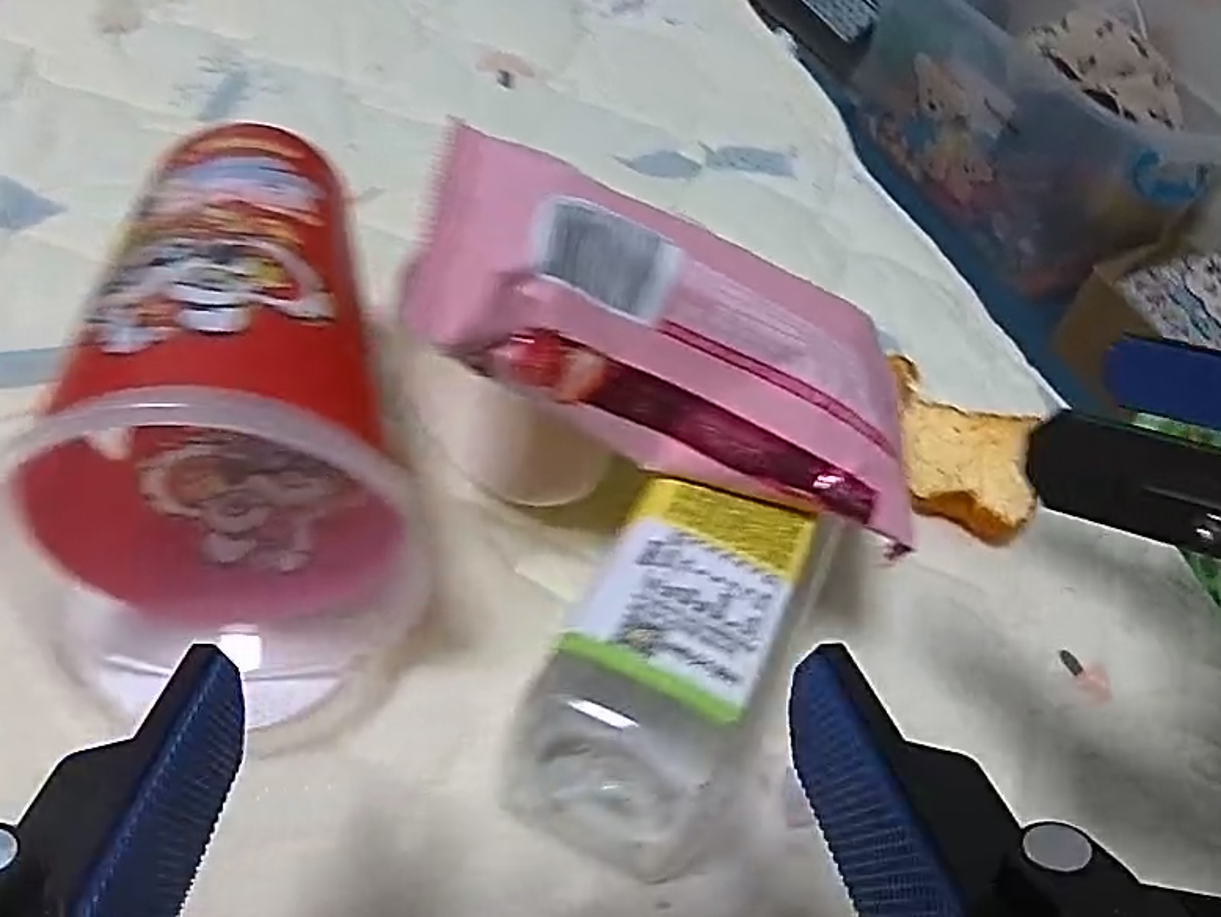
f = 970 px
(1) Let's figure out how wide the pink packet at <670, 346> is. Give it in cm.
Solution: 5.0 centimetres
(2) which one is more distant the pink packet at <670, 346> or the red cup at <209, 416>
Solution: the pink packet
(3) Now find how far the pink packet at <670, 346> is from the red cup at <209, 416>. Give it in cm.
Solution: 9.4 centimetres
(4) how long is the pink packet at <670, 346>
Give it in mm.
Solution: 111 millimetres
